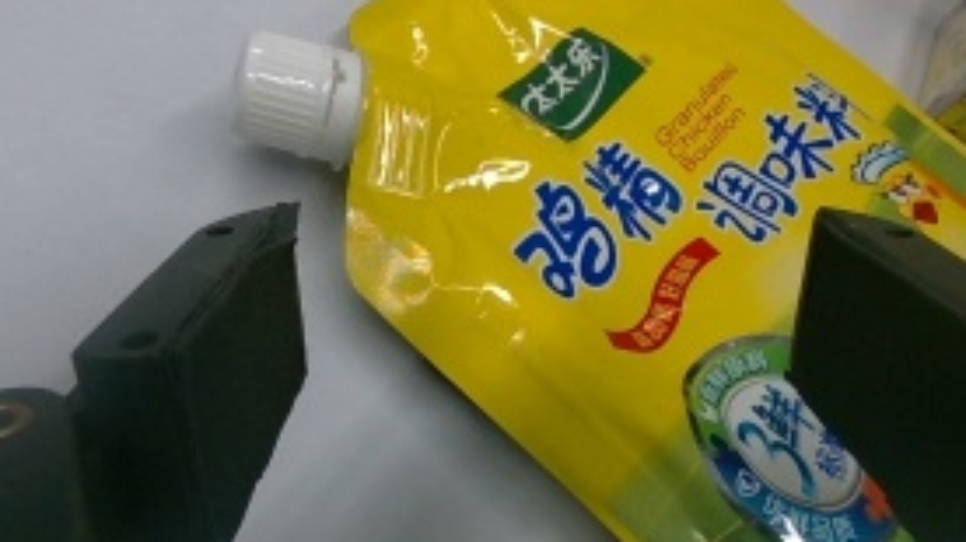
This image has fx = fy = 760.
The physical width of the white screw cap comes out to 0.020 m.
